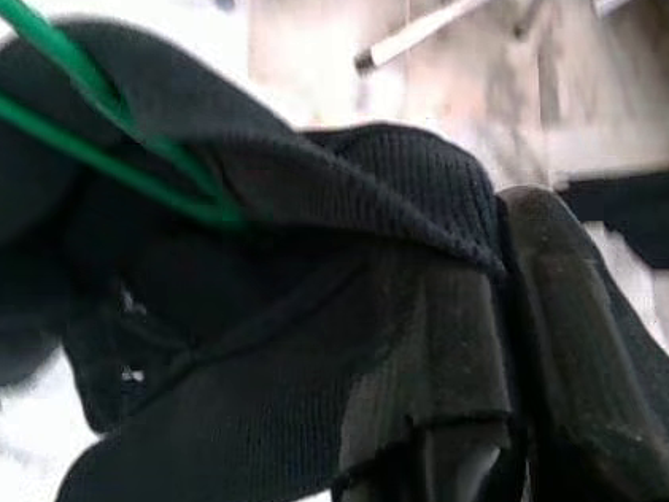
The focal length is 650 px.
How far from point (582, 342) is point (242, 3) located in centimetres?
97.2

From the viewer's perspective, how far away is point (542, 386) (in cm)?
5.8

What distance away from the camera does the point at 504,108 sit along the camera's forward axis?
117.1 centimetres

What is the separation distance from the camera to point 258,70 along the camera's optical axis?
934 millimetres

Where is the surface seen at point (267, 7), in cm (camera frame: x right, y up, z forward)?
(-9.8, 36.6, 96.3)

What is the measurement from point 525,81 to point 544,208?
123.8 cm

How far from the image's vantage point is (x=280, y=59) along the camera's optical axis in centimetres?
95.5

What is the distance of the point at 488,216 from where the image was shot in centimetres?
7.5

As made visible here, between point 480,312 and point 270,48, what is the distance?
0.947 meters

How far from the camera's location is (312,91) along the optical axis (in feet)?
3.184

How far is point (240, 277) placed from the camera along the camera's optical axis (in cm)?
12.1

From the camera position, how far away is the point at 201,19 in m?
0.908

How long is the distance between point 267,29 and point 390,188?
94.2cm

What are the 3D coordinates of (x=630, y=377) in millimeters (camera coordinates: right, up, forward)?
(28, -12, 58)

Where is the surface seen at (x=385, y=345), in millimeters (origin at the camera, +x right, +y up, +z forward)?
(5, -9, 63)

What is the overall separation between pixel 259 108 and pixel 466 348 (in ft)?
0.168

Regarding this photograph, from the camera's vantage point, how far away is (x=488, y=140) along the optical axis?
44.59 inches

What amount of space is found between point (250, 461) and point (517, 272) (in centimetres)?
6.5
